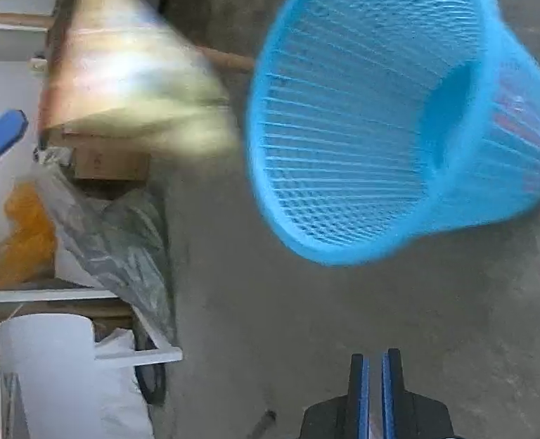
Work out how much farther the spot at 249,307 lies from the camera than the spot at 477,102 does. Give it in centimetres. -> 65.2 centimetres
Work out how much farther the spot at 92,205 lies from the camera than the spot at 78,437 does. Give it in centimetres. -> 79.9 centimetres
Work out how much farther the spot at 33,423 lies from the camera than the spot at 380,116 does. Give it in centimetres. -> 18.0 centimetres
